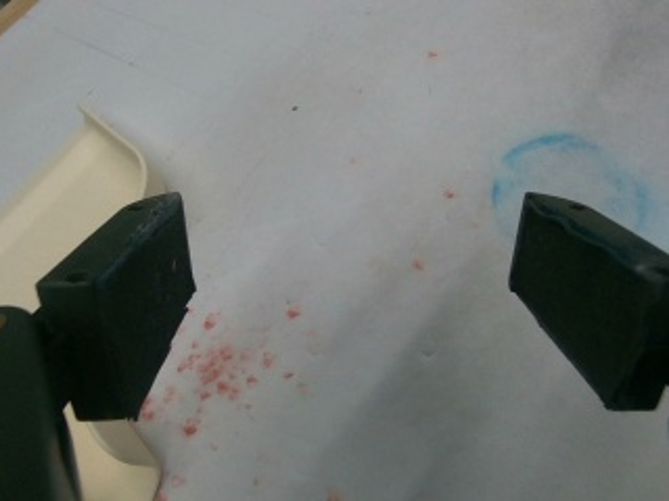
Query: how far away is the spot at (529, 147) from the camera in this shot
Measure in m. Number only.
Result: 0.161
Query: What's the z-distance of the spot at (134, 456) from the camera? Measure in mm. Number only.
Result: 144
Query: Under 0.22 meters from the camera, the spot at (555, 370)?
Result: yes
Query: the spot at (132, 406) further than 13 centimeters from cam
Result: no
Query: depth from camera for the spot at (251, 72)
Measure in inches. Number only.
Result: 8.9
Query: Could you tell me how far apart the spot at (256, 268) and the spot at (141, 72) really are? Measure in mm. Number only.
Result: 157
